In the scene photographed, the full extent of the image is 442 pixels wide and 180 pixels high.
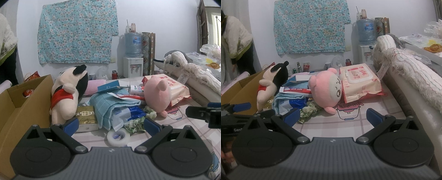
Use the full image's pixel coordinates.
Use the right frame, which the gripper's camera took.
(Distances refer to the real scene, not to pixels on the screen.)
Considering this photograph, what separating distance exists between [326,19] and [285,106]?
150.0cm

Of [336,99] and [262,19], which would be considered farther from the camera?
[262,19]

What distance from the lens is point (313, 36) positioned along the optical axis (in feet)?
4.769

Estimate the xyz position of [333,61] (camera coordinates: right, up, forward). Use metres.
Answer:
(0.005, 0.399, 1.616)

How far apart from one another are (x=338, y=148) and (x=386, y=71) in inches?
12.00

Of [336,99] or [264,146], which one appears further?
[336,99]

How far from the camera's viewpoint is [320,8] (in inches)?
48.04

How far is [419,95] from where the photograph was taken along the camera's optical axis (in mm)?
136

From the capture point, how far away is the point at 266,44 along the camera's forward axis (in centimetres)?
131.1

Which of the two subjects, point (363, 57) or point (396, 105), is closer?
point (396, 105)

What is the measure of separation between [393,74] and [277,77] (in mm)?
427

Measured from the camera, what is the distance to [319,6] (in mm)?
1194

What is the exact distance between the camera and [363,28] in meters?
1.208

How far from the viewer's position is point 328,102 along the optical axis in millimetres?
251

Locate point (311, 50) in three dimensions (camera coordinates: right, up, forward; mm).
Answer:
(-350, 578, 1567)

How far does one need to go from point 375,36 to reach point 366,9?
46.9 centimetres

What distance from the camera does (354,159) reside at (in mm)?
42
